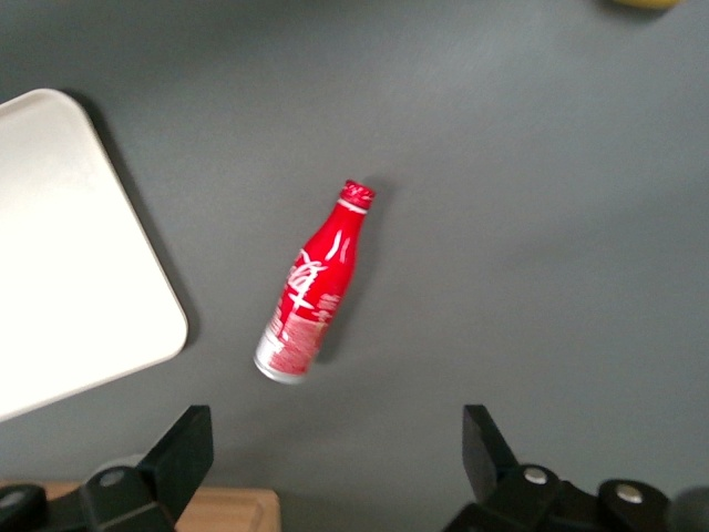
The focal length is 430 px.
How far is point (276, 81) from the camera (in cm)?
36.4
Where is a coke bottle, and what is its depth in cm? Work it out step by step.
Pixel: (307, 289)
Endpoints: (271, 379), (364, 185)
Size in pixels = √((364 - 271)² + (379 - 185)²) = 215 px
Actual size ≈ 18.7 cm
Depth = focal length · actual size / size in pixels = 430 · 18.7 / 215 = 37.4 cm
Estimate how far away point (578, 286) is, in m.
0.387
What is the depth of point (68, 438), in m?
0.435
